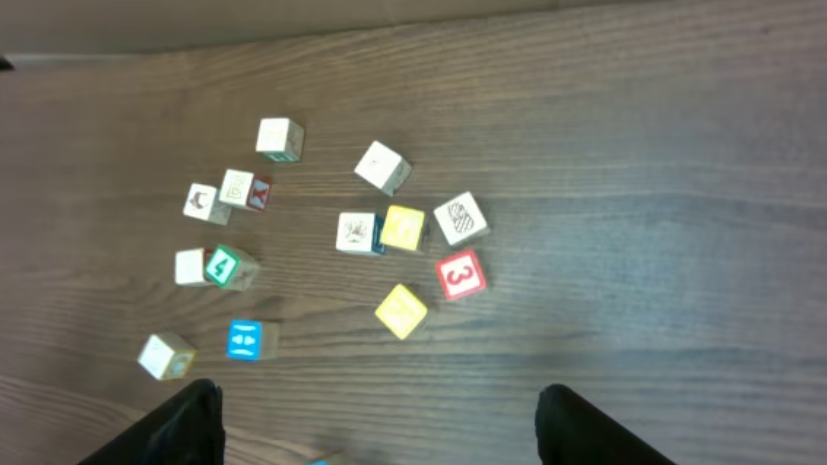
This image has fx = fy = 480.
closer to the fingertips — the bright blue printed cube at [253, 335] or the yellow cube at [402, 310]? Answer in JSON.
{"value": "yellow cube"}

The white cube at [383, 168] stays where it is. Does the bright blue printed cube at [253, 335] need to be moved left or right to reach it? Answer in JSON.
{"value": "right"}

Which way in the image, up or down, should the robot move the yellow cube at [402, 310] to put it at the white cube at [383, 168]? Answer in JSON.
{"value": "up"}

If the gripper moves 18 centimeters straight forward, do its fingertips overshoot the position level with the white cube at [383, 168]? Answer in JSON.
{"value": false}

